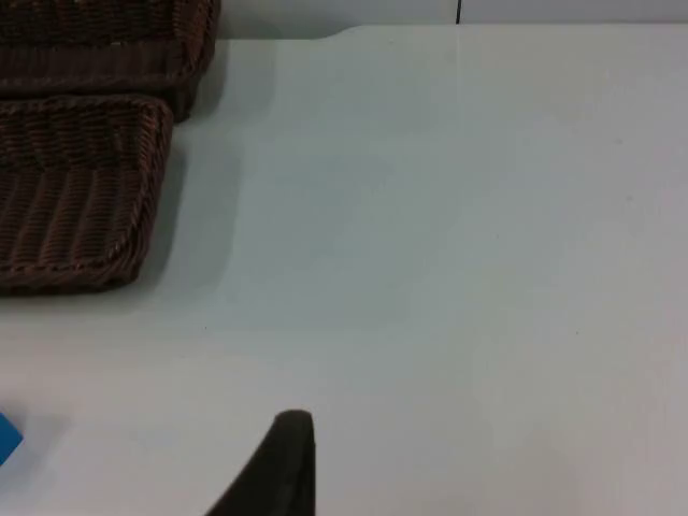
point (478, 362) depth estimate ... 0.444 meters
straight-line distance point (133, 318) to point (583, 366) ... 0.317 meters
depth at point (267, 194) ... 0.558 meters
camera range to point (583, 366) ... 0.440 meters
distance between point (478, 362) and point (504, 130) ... 0.252 meters
